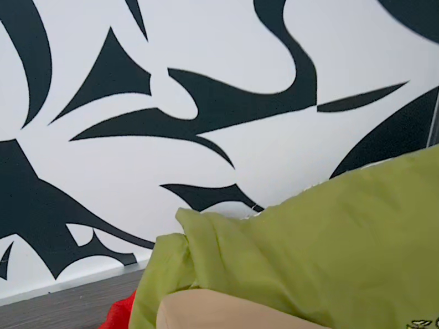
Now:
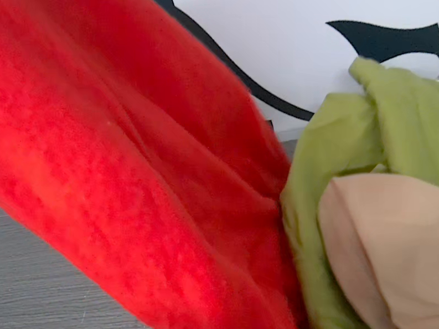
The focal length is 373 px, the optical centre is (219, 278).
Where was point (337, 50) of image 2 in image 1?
[168, 204]
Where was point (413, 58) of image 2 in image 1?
[226, 205]
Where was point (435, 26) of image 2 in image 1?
[235, 185]
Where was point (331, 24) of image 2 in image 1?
[163, 186]
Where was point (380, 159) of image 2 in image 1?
[194, 279]
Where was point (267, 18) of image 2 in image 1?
[115, 181]
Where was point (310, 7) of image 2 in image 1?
[147, 174]
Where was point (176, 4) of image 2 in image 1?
[40, 175]
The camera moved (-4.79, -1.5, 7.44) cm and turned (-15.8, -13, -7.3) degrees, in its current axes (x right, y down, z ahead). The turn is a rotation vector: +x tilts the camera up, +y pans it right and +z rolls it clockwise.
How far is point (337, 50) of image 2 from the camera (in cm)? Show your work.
In image 1: (168, 204)
Lens distortion: small, but non-square pixels can throw off triangulation
Depth by eye ≈ 35.8 cm
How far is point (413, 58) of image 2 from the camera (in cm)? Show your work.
In image 1: (226, 205)
Lens distortion: small, but non-square pixels can throw off triangulation
Depth by eye ≈ 35.6 cm
